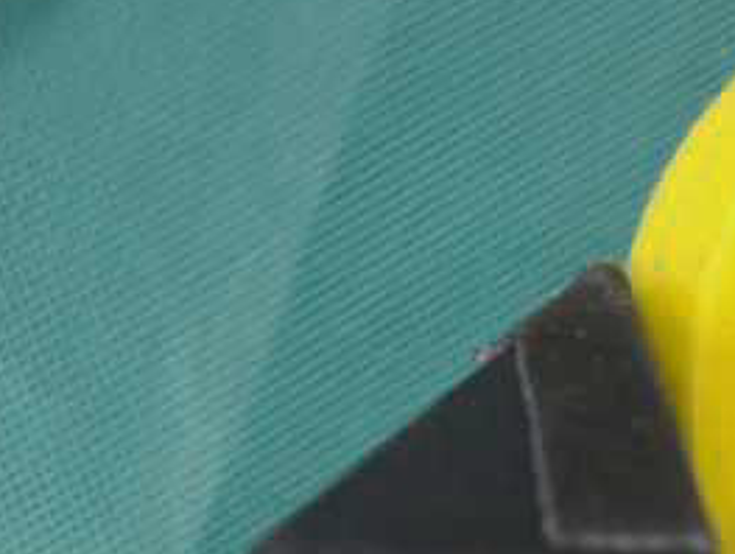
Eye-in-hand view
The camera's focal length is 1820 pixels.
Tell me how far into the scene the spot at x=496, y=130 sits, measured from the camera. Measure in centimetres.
Maybe 22.1 centimetres.
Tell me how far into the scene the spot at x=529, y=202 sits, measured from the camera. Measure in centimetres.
Maybe 22.2 centimetres.
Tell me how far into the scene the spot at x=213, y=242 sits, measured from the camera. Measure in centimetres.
Maybe 21.2 centimetres.
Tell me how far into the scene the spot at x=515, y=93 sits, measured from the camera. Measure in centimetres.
Maybe 22.1 centimetres.
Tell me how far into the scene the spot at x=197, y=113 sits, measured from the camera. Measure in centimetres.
Maybe 21.2 centimetres.
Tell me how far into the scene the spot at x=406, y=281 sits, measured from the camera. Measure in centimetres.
Maybe 21.8 centimetres.
